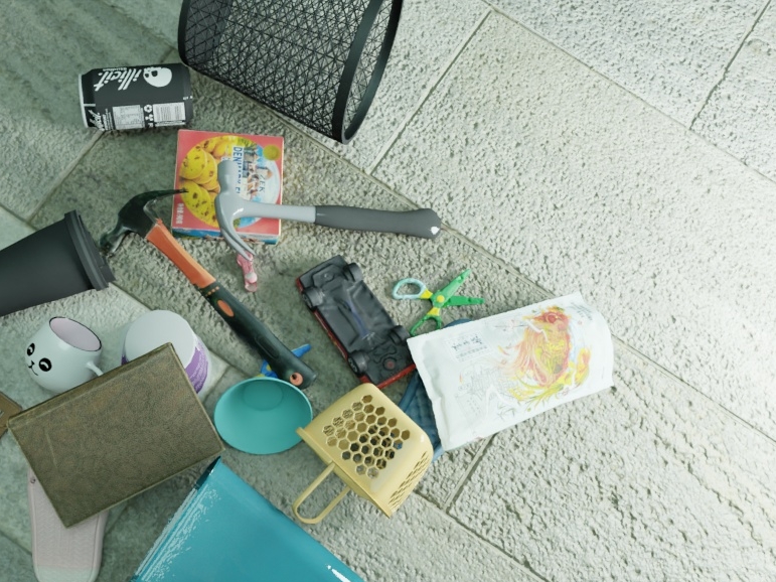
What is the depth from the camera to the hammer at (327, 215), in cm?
121.6
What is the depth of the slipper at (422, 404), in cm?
117.9
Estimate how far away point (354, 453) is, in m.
1.010
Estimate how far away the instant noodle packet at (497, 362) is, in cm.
116.6
